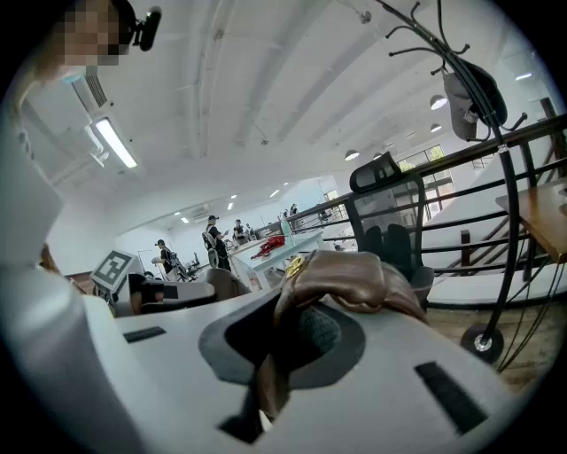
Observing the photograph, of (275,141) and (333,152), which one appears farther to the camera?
(333,152)

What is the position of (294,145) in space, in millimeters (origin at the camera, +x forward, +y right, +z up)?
(4243, 340, 2684)

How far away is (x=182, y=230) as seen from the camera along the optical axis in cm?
547.8

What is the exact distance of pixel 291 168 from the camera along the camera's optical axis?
434.9cm

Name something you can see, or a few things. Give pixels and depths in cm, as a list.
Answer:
- bag (350, 283): 7.5 cm
- chair (390, 223): 64.1 cm

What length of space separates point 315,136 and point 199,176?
391.6 centimetres

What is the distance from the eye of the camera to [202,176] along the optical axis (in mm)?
3160

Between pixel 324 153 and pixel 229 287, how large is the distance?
18.604 ft

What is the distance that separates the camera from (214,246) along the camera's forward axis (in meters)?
2.84

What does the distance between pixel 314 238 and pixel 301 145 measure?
424.4 centimetres

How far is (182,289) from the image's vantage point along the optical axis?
156 millimetres

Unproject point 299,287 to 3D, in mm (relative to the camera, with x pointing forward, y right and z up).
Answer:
(83, 9, -43)

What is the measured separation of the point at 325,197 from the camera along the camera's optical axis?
562.1 centimetres

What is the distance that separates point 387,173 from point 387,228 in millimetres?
311

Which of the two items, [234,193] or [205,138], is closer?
[205,138]

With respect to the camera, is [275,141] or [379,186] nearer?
[379,186]

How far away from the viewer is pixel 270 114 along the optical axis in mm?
2786

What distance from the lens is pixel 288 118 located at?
311.4 centimetres
